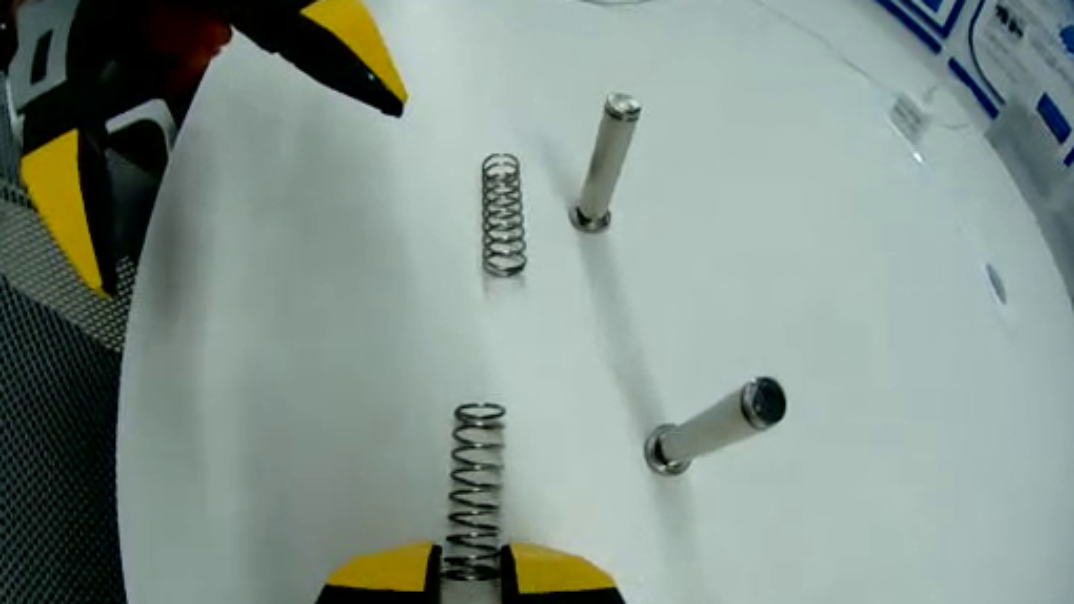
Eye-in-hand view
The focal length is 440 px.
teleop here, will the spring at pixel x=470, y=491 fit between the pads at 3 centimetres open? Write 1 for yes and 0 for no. 1
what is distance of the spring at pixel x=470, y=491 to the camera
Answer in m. 0.126 metres
